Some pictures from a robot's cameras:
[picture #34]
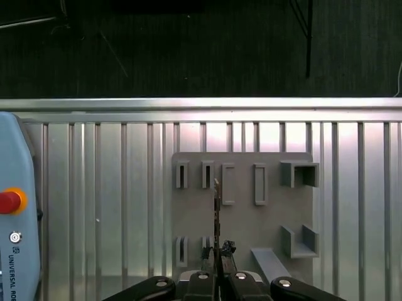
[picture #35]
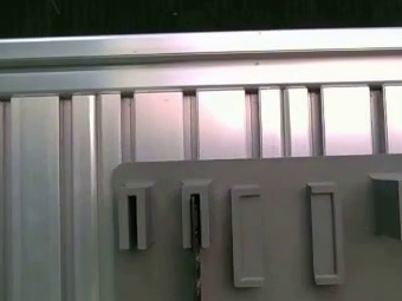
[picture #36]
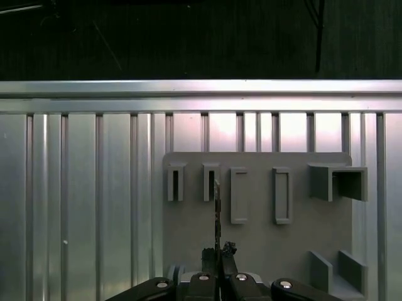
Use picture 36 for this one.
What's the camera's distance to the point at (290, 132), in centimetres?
It's roughly 28 cm from the lens.
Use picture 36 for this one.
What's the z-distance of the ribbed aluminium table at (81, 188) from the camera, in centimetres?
Roughly 28 cm.
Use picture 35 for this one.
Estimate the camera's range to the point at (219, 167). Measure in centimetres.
29 cm.
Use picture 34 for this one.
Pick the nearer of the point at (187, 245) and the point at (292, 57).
Should be the point at (187, 245).
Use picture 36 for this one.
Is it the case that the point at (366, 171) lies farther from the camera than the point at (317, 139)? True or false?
false
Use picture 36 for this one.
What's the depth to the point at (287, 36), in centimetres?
Maybe 108 cm.
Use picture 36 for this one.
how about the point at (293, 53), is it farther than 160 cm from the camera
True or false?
false
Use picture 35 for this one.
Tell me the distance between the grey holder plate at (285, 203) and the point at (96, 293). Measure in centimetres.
My estimate is 13 cm.
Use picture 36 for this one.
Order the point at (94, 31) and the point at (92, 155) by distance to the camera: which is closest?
It's the point at (92, 155).
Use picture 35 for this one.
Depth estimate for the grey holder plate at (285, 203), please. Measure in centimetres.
About 29 cm from the camera.
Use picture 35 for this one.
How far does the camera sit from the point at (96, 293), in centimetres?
Depth: 30 cm.
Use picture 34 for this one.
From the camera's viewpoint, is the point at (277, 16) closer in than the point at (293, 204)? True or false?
false
